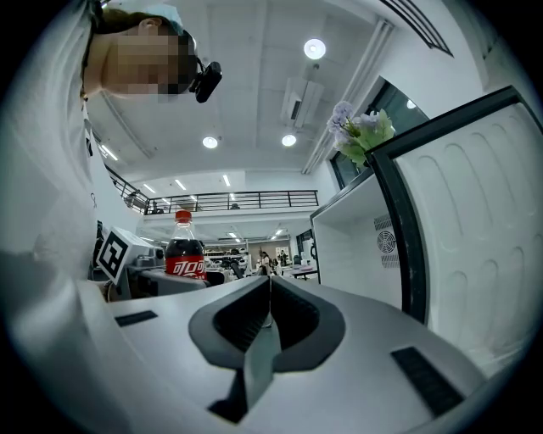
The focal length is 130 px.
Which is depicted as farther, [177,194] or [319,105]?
[177,194]

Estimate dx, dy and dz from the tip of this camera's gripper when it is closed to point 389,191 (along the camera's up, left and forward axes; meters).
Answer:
(0.087, -0.198, 0.056)

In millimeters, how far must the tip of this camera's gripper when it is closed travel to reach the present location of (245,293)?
35

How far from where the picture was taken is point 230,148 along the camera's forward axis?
4.104 m

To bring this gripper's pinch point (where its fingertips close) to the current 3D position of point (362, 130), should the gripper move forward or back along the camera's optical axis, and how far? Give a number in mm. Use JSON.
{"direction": "forward", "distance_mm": 98}

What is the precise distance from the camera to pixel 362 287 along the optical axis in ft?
1.529

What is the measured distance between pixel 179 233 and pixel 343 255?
23.92 inches

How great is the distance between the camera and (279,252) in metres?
5.648

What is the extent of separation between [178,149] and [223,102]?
240.6cm

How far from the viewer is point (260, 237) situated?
19.120 feet

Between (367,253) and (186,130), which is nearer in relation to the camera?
(367,253)

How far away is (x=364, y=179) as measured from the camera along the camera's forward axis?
0.265m

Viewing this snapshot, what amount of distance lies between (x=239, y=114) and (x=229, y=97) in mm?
565

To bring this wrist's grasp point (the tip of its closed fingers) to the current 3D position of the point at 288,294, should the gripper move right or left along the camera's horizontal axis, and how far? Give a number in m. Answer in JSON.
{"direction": "right", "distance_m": 0.018}

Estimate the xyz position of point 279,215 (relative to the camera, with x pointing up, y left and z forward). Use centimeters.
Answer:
(-11.6, -28.0, 482.3)

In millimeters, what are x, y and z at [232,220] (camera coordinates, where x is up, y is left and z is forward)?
(-303, 1456, 4614)

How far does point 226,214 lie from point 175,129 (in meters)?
3.370

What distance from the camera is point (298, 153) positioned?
182.03 inches

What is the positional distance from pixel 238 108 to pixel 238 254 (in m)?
4.646

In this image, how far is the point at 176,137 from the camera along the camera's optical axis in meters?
3.244

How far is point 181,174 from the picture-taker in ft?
14.140

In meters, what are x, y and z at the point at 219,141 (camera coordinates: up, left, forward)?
(2.370, 1.747, 3.733)

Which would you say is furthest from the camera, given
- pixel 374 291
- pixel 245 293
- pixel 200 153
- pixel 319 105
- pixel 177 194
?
pixel 177 194

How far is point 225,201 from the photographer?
195.79 inches

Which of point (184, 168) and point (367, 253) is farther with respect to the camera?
point (184, 168)

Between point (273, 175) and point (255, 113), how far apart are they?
260.5 centimetres

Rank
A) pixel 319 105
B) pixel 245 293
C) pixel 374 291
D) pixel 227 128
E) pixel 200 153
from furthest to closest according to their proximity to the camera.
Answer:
1. pixel 200 153
2. pixel 227 128
3. pixel 319 105
4. pixel 374 291
5. pixel 245 293
